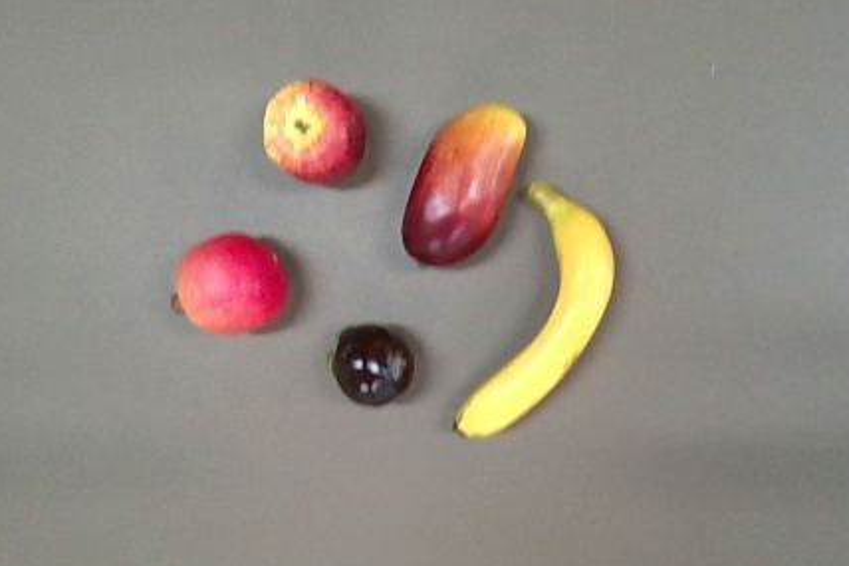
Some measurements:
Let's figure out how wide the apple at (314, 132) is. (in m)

Roughly 0.070 metres.

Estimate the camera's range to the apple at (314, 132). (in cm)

Close to 52.2 centimetres.

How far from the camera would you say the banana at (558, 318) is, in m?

The camera is 0.538 metres from the banana at (558, 318).

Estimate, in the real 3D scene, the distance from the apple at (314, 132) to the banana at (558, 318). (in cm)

It comes to 21.0 centimetres.

